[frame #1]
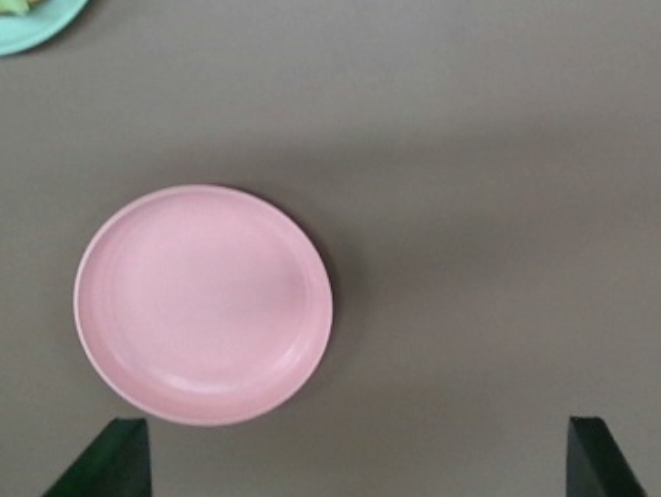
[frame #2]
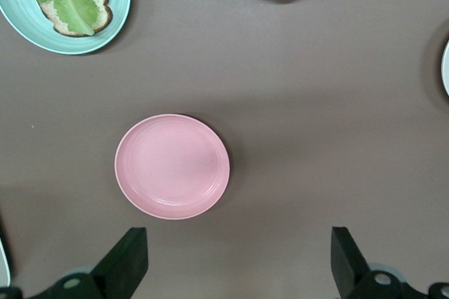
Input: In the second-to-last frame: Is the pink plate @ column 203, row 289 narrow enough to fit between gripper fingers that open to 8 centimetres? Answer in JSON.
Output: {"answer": false}
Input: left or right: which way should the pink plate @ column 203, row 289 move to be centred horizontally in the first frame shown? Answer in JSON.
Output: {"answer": "right"}
